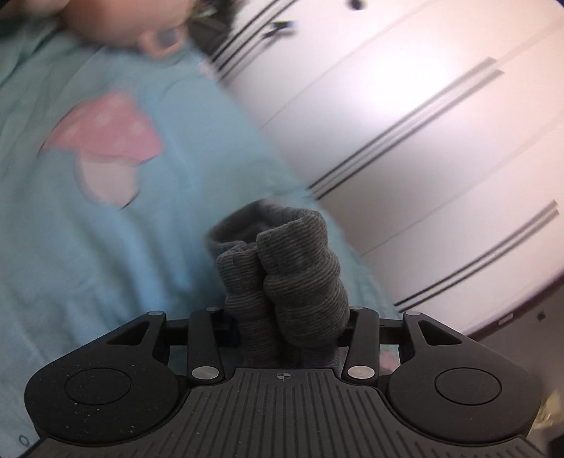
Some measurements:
[INFO] the gray pants at pixel x=289, y=275 depth value: 9.4 cm.
[INFO] point x=254, y=259 depth value: 10.0 cm.
[INFO] the white wardrobe at pixel x=423, y=123 depth value: 102.7 cm.
[INFO] the light blue bedsheet at pixel x=116, y=247 depth value: 14.7 cm.
[INFO] point x=354, y=384 depth value: 5.7 cm.
[INFO] point x=385, y=104 depth value: 105.0 cm.
